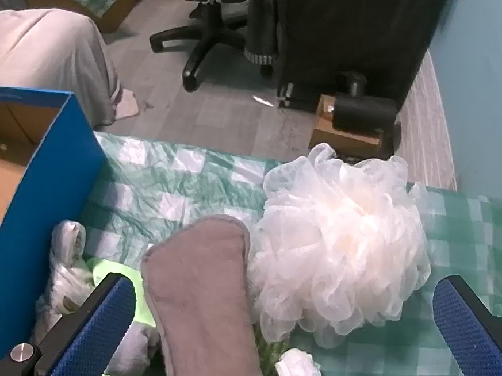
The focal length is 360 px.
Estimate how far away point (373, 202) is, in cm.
25.0
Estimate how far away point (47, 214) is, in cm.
27.7
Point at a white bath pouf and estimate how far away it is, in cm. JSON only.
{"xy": [340, 250], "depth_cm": 22.6}
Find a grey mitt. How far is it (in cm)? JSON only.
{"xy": [207, 325], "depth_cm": 23.9}
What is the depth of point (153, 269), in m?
0.298
